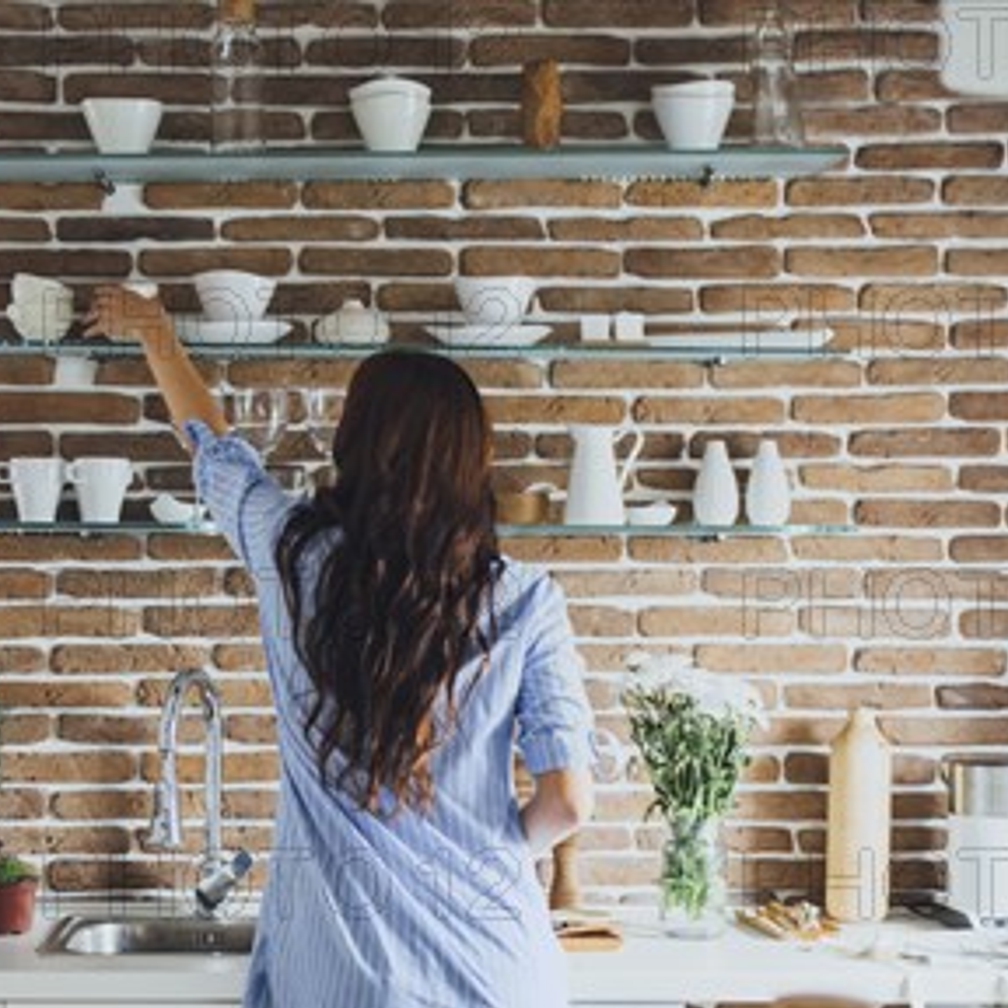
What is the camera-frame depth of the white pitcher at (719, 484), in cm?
354.7
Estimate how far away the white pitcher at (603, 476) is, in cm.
352.9
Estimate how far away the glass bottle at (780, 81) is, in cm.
351.2
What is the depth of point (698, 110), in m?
3.465
